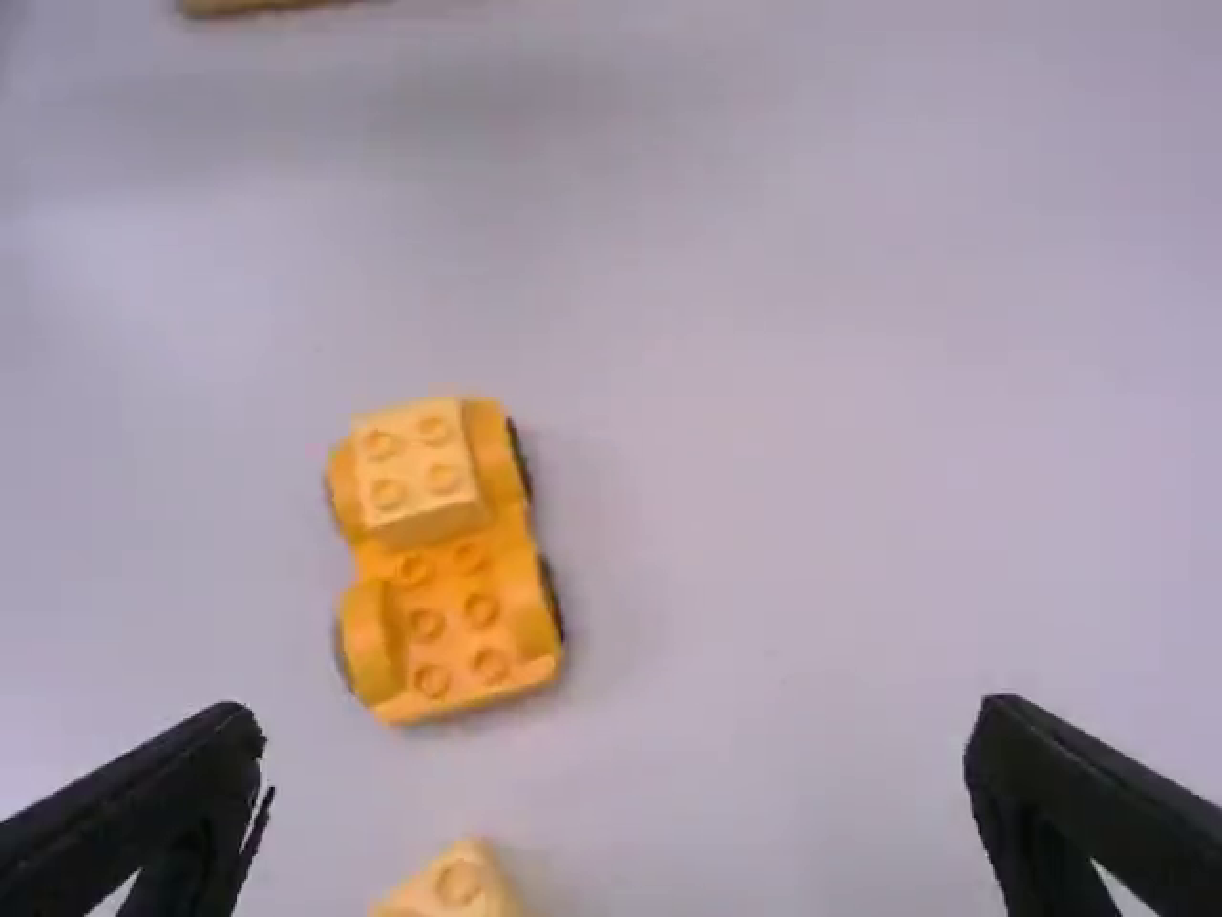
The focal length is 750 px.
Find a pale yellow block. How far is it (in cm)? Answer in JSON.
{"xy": [422, 467], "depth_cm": 20.9}
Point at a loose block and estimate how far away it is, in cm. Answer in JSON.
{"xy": [457, 883], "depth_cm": 17.8}
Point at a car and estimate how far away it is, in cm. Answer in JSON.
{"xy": [457, 612], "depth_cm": 20.7}
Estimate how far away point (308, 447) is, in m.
0.26
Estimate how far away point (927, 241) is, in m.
0.29
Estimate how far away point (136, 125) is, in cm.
36.4
